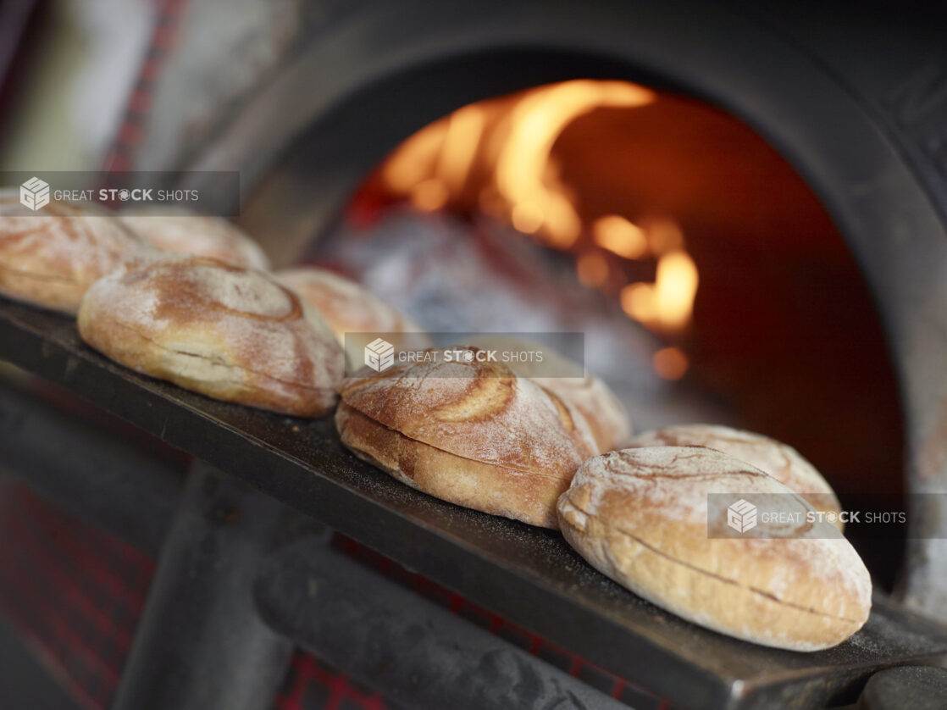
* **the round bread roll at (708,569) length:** 0.114 metres
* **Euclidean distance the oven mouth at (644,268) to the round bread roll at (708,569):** 0.414 metres
